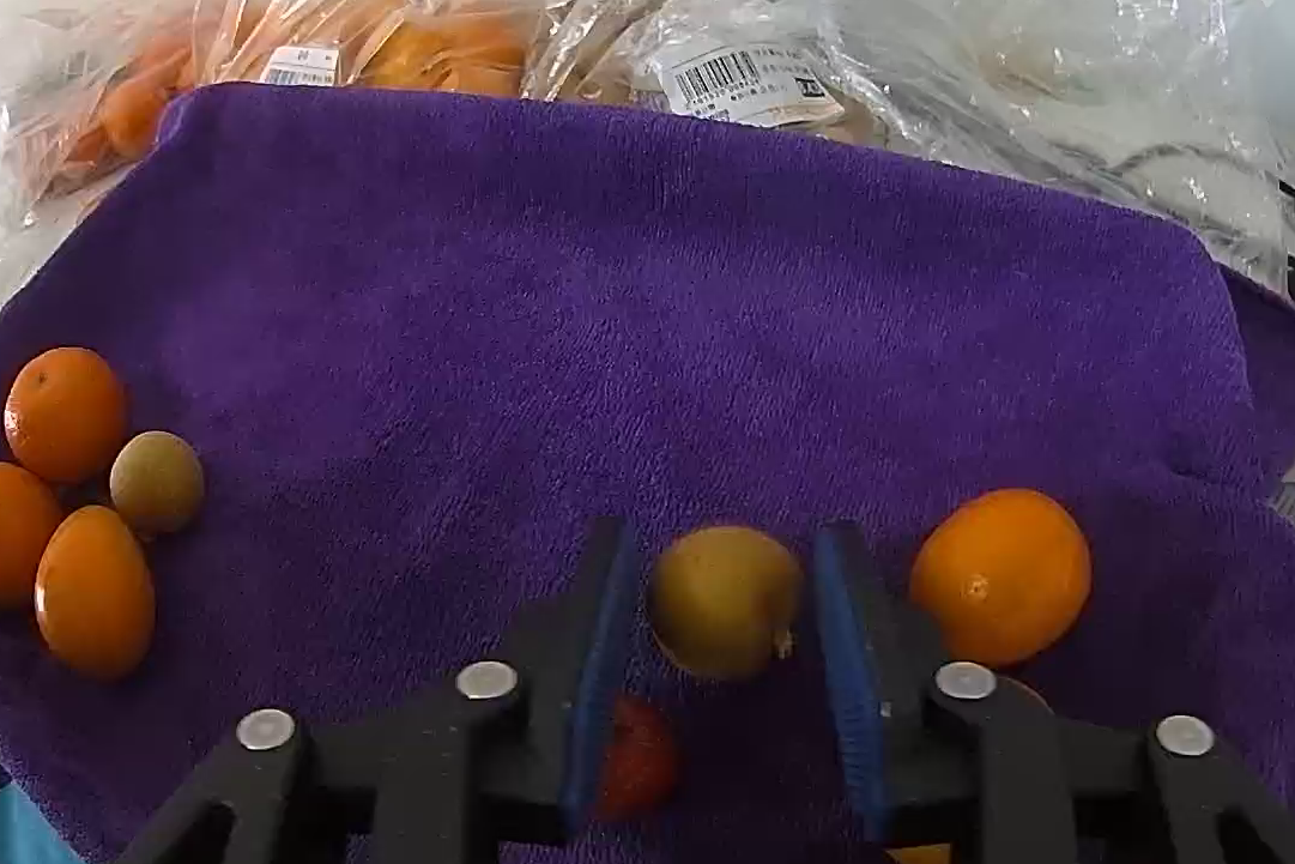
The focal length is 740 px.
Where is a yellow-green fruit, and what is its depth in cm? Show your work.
Location: (726, 602)
Opposite edges: (650, 593), (799, 613)
Apparent size = √((799 - 650)² + (613 - 593)²) = 150 px
Physical size ≈ 2.3 cm
Depth = focal length × physical size / apparent size = 740 × 2.3 / 150 = 11.3 cm
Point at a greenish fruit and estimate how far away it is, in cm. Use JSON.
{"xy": [157, 482], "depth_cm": 13.1}
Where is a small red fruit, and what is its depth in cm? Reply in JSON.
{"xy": [640, 755], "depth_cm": 10.3}
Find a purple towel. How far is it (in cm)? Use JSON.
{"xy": [712, 318], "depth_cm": 18.1}
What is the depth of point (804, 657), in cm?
12.6
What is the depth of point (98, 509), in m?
0.12
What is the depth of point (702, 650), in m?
0.10
